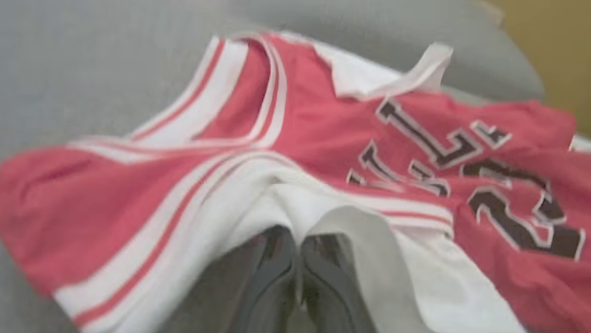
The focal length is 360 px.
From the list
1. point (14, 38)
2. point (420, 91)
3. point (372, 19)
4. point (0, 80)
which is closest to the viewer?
point (0, 80)

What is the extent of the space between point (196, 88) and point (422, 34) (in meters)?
0.480

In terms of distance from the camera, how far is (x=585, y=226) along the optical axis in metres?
0.221

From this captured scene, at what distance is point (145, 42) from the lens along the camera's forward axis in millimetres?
230

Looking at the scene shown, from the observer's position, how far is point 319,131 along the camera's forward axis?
19.2 cm

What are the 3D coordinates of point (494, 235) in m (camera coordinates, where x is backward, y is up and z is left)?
(-0.172, -0.034, -0.098)

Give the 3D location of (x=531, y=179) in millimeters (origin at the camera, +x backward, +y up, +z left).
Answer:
(-225, -9, -152)

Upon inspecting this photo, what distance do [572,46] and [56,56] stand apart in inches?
33.54

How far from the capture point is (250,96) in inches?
7.89

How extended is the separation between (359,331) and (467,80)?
618 millimetres

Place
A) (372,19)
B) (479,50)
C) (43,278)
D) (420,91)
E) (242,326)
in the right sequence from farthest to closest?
(479,50)
(372,19)
(420,91)
(43,278)
(242,326)

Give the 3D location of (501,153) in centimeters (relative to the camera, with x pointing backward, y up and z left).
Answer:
(-21.3, 0.8, -12.4)

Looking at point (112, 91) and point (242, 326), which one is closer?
point (242, 326)

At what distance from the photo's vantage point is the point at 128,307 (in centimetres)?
9.3

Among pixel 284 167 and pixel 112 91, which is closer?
pixel 284 167

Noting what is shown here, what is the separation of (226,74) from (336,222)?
13.5 centimetres

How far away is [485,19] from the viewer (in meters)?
0.792

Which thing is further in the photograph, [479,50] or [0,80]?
[479,50]

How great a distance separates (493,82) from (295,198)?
62.7 centimetres

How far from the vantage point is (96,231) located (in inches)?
4.33

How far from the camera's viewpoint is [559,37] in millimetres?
720

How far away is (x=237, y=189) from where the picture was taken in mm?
107
